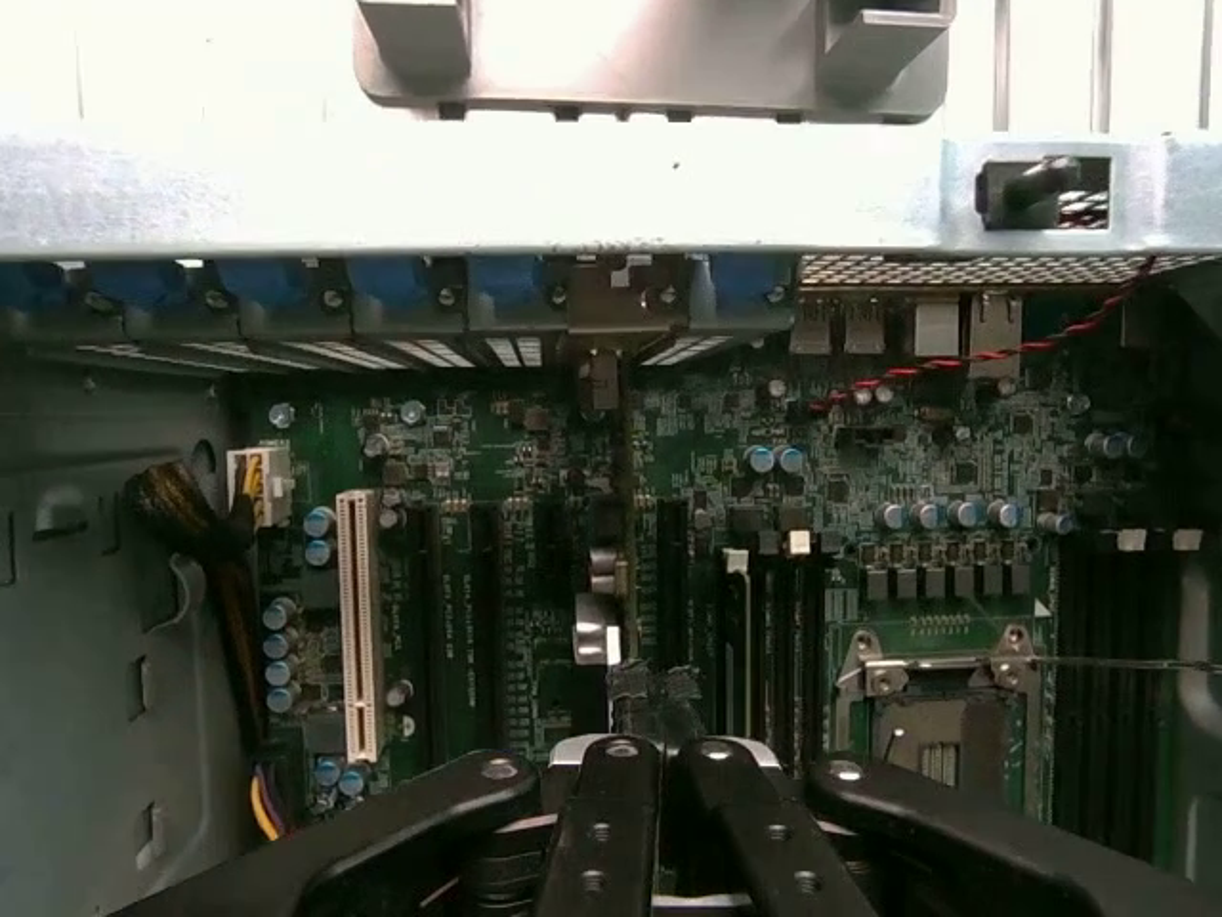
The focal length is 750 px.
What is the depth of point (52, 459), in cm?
15.8
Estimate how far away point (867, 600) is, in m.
0.262
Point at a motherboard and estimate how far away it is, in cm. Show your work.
Pixel: (795, 549)
Endpoints: (259, 562), (1061, 560)
Apparent size = √((1061 − 259)² + (562 − 560)²) = 802 px
Real size ≈ 27.8 cm
Depth = focal length × real size ÷ apparent size = 750 × 27.8 ÷ 802 = 26.0 cm
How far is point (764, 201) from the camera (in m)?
0.101
